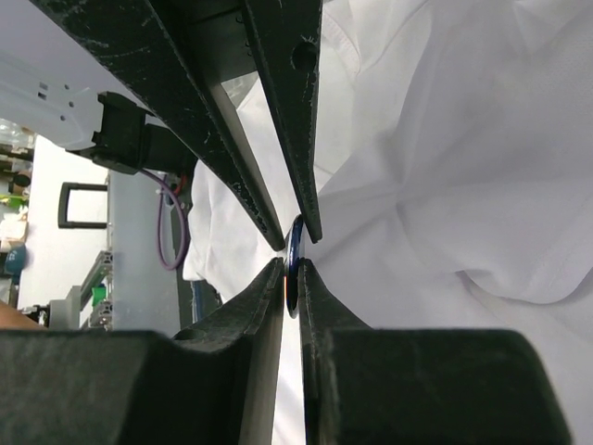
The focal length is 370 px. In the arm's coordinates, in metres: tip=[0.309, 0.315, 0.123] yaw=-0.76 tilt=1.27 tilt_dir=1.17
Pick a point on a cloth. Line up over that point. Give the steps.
Cloth: at (463, 185)
Going straight down, the gripper lands at: (433, 278)
Error right in the image ~ 0.025 m
Error up in the image ~ 0.050 m
Image right, in the arm's axes = (cos(yaw), sin(yaw)) = (cos(-0.76), sin(-0.76)) = (0.725, -0.689)
Image up, in the arm's axes = (-sin(yaw), cos(yaw)) = (0.689, 0.725)
Move = error right * image right + error up * image up = 0.025 * (0.725, -0.689) + 0.050 * (0.689, 0.725) = (0.053, 0.019) m
Target = tip + move = (0.309, 0.315) + (0.053, 0.019) = (0.362, 0.334) m
Length of the move = sqrt(0.053**2 + 0.019**2) = 0.056 m
Lined up to begin with (within 0.02 m)? 0.056 >= 0.02, so no
